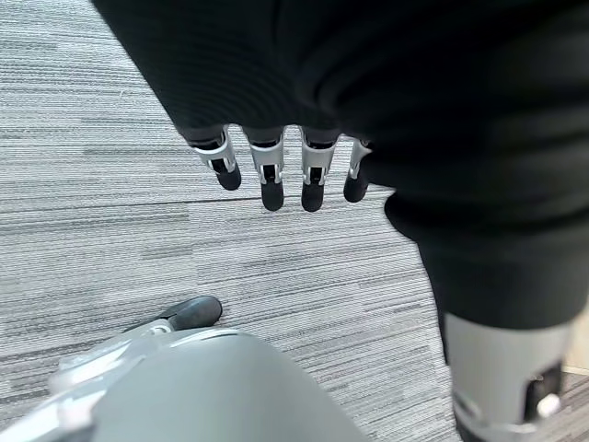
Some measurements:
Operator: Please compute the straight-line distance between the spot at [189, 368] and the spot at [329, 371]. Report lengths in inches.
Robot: 19.3 inches.
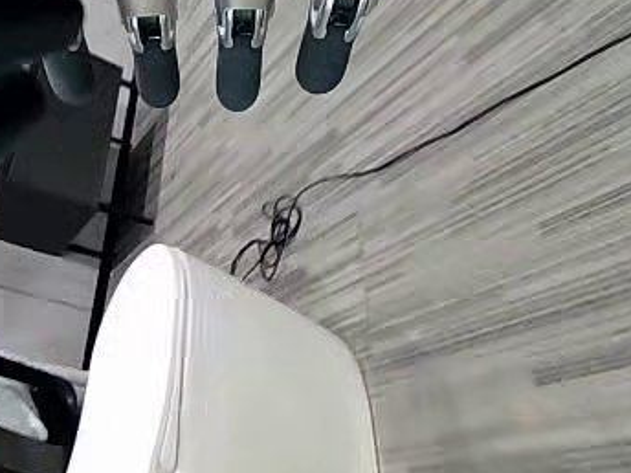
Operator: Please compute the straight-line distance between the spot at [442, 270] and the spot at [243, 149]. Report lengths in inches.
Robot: 33.1 inches.
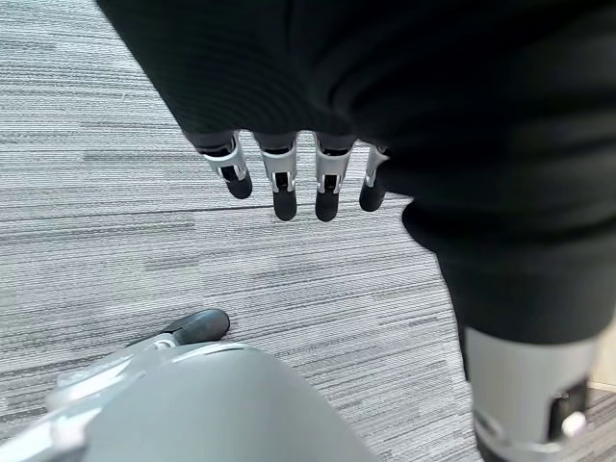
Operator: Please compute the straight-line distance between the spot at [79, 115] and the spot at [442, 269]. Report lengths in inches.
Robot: 26.5 inches.
